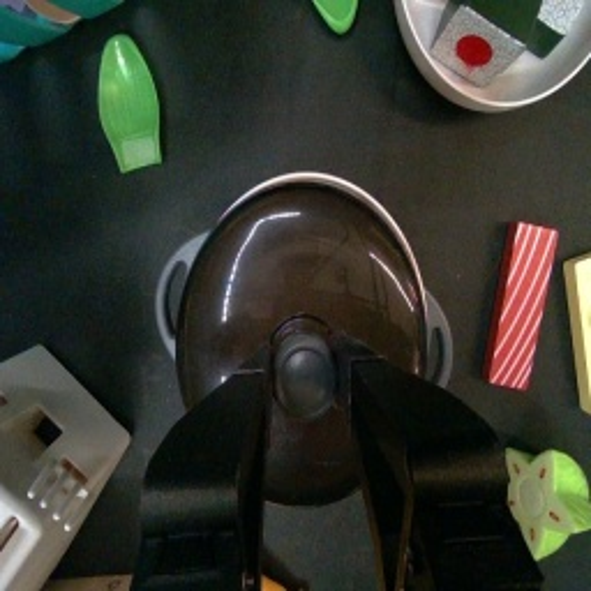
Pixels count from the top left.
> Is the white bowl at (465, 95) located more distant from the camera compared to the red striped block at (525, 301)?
no
